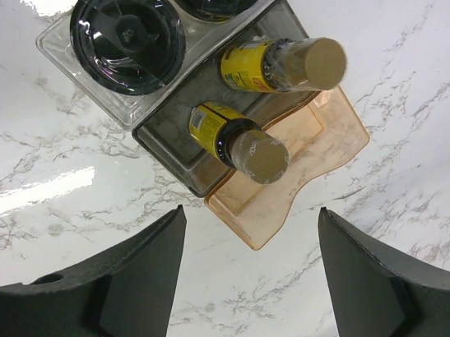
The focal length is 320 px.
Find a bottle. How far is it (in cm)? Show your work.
Position in the image: (282, 65)
Edges: (282, 39), (284, 91)
Size in the image = sqrt((284 - 282)^2 + (91 - 39)^2) = 52 px
True size: about 3.5 cm
Depth = focal length * true size / size in the image = 320 * 3.5 / 52 = 21.5 cm
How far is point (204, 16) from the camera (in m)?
0.199
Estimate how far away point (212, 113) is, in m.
0.250
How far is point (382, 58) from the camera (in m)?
0.376
